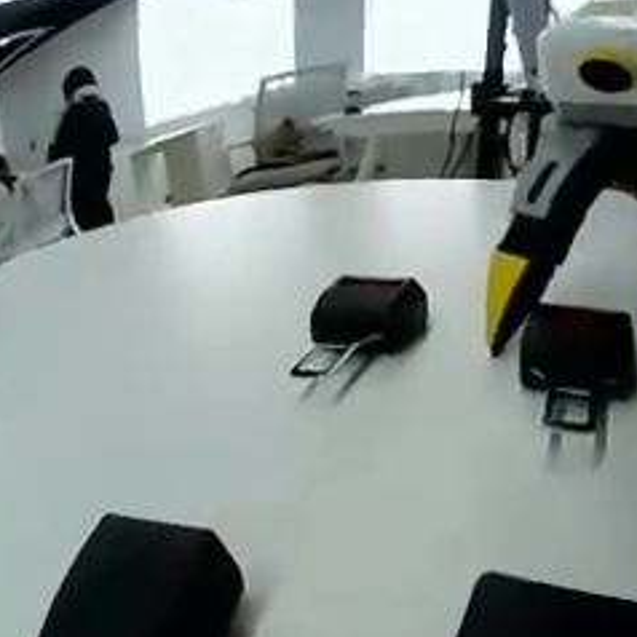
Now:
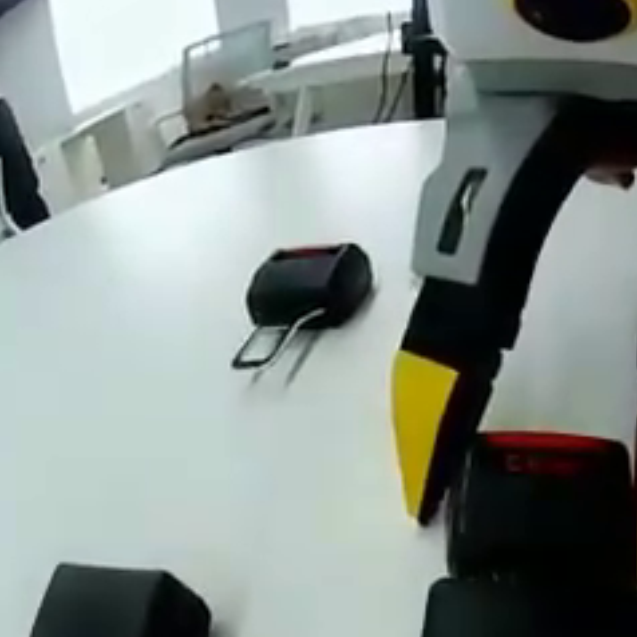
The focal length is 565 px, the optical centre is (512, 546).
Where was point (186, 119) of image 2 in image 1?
[254, 150]
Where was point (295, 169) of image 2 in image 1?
[356, 212]
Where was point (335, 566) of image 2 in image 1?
[369, 557]
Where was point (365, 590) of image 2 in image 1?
[395, 580]
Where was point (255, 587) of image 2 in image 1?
[292, 570]
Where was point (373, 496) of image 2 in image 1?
[411, 501]
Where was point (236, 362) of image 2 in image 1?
[294, 371]
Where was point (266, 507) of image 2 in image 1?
[309, 499]
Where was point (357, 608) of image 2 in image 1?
[385, 596]
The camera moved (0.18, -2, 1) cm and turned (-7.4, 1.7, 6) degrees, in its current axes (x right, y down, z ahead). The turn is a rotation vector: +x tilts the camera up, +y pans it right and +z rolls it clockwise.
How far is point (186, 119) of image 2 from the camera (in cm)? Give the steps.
In image 1: (254, 150)
Lens distortion: too large to triangulate
Estimated depth: about 168.5 cm
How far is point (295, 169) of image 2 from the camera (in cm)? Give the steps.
In image 1: (356, 212)
Lens distortion: too large to triangulate
Estimated depth: about 39.1 cm
